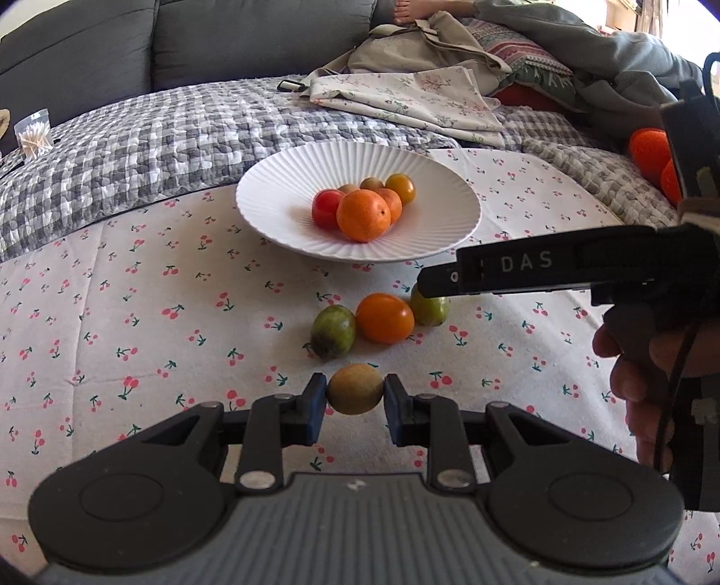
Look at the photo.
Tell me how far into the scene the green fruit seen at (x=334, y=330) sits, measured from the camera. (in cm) Around 19.3 centimeters.
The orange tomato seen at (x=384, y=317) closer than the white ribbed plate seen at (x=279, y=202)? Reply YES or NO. YES
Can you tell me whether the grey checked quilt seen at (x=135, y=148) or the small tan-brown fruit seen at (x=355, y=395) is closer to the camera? The small tan-brown fruit is closer.
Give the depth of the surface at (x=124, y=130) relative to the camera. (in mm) 330 millimeters from the camera.
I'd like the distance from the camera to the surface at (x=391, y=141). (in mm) About 399 millimeters.
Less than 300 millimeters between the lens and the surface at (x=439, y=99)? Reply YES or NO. NO
